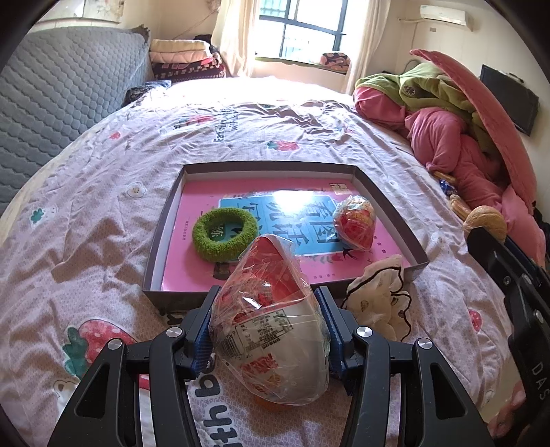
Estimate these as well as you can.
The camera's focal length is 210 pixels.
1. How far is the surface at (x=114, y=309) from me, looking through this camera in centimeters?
Approximately 16 cm.
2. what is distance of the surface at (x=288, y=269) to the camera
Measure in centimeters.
Close to 9 cm.
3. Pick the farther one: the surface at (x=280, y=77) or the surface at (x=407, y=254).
Probably the surface at (x=280, y=77).
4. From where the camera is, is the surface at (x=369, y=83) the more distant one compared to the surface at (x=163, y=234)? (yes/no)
Yes.
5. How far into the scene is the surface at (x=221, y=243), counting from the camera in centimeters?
Its depth is about 21 cm.
